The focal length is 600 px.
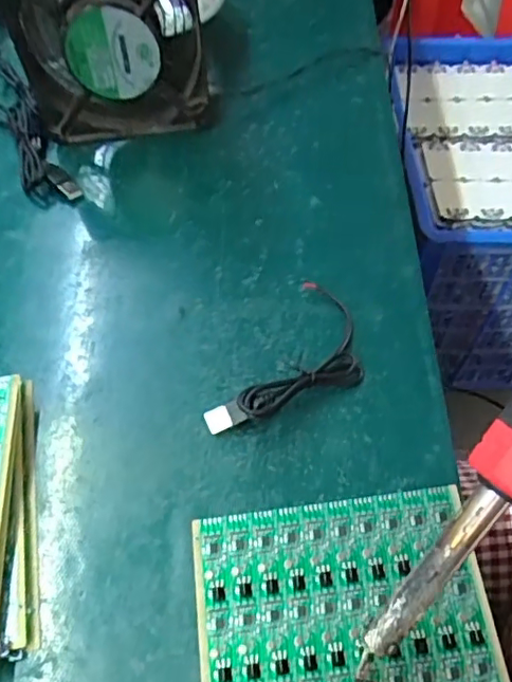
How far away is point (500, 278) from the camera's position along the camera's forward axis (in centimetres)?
91.4

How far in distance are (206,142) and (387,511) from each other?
30.9cm

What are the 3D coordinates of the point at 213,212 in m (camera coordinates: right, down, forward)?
(-0.029, -0.088, 0.440)

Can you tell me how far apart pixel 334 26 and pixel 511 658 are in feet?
1.674

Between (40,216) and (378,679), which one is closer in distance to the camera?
(378,679)

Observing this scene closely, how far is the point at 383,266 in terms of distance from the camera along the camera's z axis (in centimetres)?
40.5

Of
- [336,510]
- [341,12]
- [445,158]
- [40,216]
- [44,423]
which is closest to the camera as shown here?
[336,510]

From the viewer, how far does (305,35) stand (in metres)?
0.564

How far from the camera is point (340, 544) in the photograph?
0.972 ft

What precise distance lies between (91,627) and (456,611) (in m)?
0.179

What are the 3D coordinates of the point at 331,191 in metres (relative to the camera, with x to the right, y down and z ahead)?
(0.055, -0.104, 0.443)

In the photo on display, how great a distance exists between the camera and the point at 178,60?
0.493 m

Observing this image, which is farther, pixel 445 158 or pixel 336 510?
pixel 445 158

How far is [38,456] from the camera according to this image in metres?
0.339

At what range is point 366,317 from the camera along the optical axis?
15.03 inches

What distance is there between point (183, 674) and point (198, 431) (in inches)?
5.02

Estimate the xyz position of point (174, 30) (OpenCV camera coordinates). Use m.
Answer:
(-0.058, -0.222, 0.479)

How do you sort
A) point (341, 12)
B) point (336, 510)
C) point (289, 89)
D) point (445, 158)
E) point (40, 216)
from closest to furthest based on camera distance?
point (336, 510) → point (40, 216) → point (289, 89) → point (341, 12) → point (445, 158)

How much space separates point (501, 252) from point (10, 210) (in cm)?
65.8

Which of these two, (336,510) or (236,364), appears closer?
(336,510)

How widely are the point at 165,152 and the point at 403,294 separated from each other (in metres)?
0.210

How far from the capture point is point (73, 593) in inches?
11.54

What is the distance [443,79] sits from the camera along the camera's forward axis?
1073 millimetres
